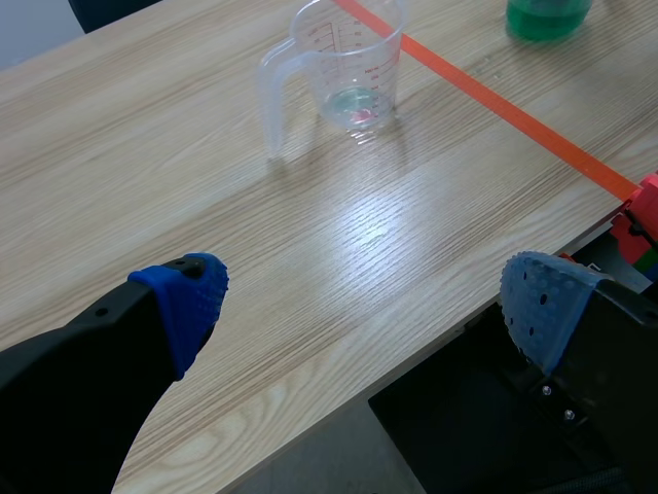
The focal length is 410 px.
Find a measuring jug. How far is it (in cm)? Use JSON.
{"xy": [348, 64], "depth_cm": 30.6}
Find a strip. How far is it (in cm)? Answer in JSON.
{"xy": [540, 133], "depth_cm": 34.2}
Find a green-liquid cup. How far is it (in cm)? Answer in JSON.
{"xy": [533, 20], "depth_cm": 38.9}
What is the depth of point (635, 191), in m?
0.29
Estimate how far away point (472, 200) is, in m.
0.32
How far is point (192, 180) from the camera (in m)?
0.37
